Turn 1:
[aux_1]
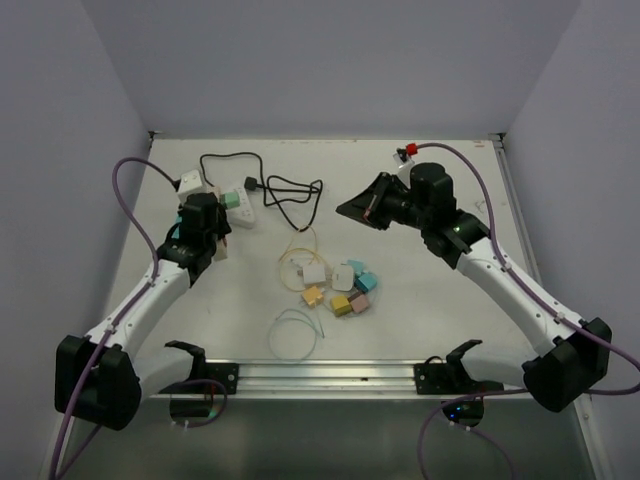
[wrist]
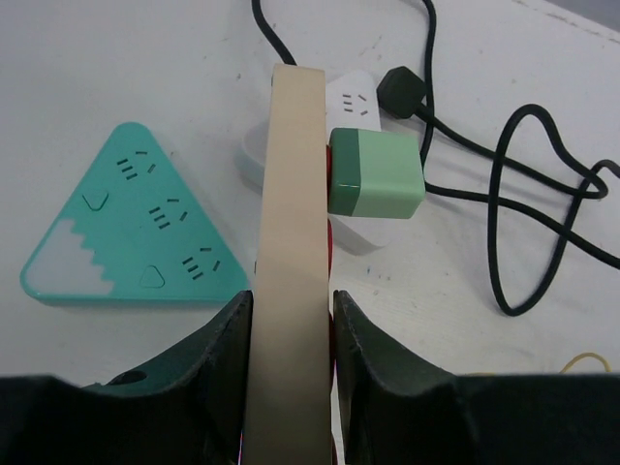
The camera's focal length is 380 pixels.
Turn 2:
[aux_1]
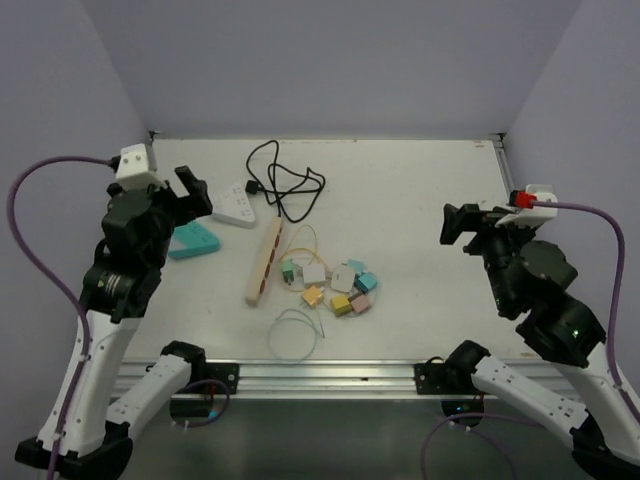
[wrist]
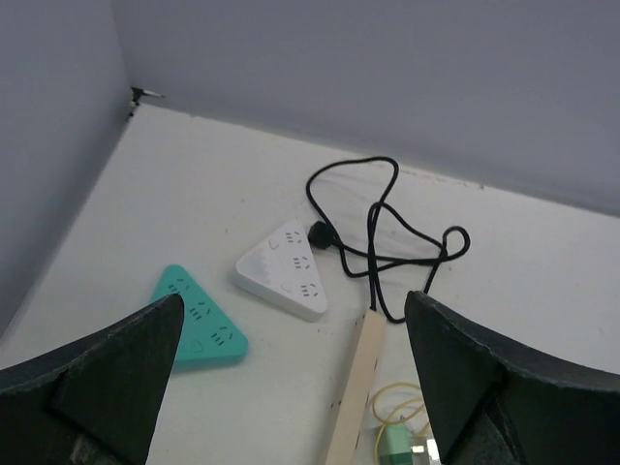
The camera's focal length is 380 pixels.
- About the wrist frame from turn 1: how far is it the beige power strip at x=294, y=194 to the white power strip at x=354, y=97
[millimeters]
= 176
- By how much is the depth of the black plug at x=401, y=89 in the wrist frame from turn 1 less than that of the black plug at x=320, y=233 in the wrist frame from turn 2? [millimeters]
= 245
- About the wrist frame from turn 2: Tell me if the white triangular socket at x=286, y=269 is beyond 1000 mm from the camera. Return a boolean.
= False
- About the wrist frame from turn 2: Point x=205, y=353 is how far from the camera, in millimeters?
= 430
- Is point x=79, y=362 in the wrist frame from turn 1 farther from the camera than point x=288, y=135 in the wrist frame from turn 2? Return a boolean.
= False
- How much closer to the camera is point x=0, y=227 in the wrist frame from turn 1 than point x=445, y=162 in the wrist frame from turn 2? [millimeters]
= 474
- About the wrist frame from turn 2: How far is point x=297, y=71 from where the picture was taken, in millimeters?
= 617
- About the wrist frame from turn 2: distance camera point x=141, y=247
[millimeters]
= 519
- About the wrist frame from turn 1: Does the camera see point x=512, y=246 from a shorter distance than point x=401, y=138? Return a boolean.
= False
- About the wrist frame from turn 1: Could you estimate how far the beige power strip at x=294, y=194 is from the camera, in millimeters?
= 159
